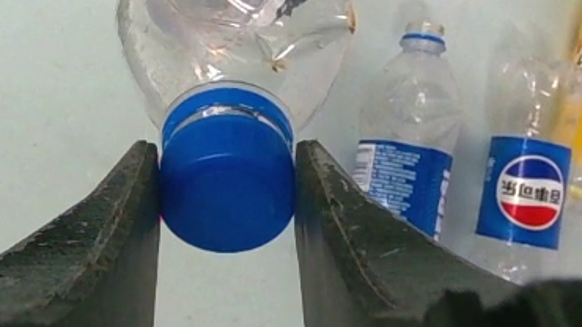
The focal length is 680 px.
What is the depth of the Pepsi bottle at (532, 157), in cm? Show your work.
Real size ≈ 5.6 cm
Opposite edges: (489, 150), (568, 163)
Size in the image = √((568 − 489)² + (163 − 150)²) = 80 px
Depth = focal length × real size ÷ size in the image = 680 × 5.6 ÷ 80 = 47.6 cm
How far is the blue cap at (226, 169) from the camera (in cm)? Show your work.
Real size ≈ 3.6 cm
Opposite edges: (226, 85), (226, 252)
Size in the image = 252 − 85 = 167 px
Depth = focal length × real size ÷ size in the image = 680 × 3.6 ÷ 167 = 14.7 cm
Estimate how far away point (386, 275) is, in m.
0.08
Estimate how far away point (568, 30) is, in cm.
59.8
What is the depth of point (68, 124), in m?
0.39
